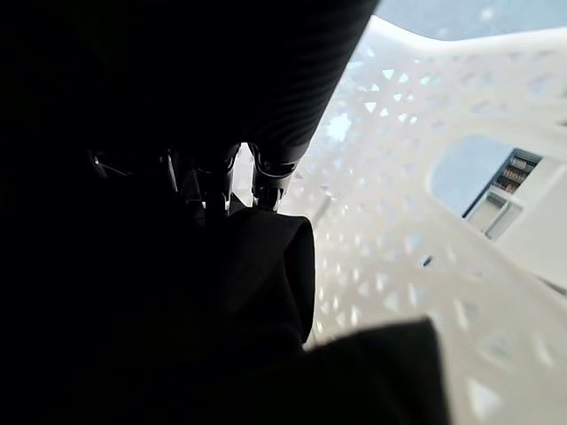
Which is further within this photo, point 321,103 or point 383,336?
point 383,336

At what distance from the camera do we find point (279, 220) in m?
0.092

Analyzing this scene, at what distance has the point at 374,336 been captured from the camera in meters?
0.086

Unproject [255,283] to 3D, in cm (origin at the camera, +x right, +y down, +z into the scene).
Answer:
(-0.3, 1.2, 6.1)

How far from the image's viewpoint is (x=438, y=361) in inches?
3.60

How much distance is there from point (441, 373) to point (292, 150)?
87 mm

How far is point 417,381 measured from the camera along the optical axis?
0.064 meters

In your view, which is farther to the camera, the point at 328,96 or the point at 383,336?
the point at 383,336

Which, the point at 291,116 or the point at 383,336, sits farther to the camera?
the point at 383,336

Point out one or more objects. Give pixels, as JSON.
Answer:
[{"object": "black clothing", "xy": [267, 266]}]

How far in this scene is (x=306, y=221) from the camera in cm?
10.9

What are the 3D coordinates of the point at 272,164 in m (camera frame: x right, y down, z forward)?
(0.001, -0.020, 0.090)

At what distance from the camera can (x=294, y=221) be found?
100 millimetres

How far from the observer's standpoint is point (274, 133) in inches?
2.27

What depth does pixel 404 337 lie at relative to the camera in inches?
3.55

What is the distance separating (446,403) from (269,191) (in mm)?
97
